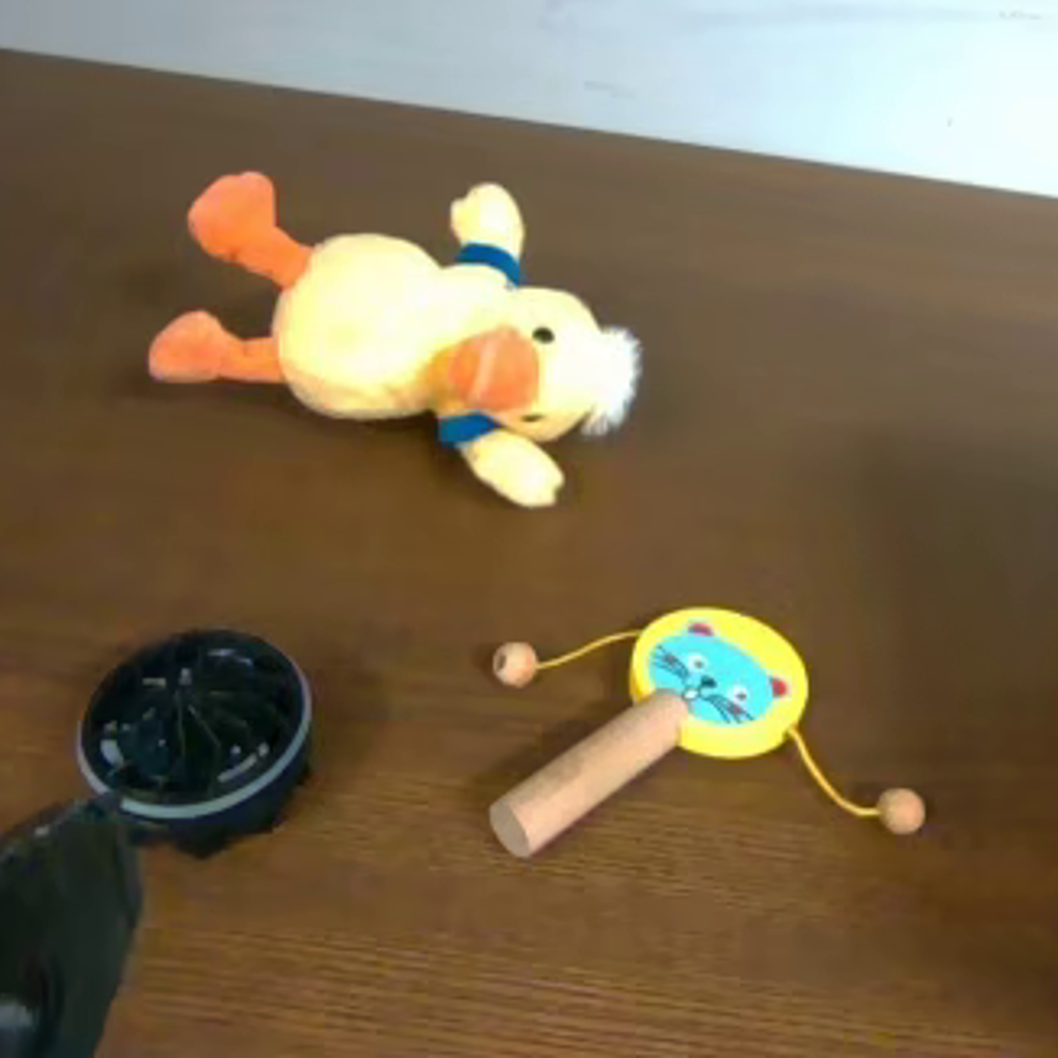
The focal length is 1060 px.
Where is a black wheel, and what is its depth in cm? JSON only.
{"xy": [196, 738], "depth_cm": 24.0}
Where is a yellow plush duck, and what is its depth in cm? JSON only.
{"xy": [394, 335], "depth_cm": 33.5}
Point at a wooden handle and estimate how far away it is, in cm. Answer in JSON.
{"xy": [585, 777], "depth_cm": 25.4}
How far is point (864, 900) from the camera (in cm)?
25.4
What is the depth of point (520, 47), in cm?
57.3
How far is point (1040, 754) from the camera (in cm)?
29.5
